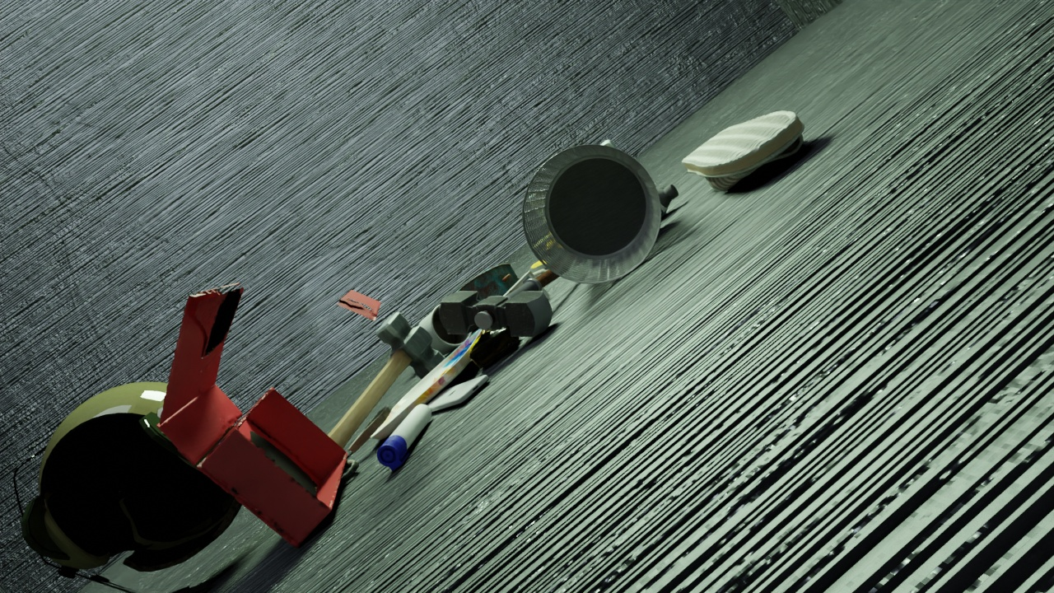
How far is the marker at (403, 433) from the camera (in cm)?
82.8
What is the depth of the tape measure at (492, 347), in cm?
96.9
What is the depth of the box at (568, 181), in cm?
144.4
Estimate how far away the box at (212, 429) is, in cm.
82.2
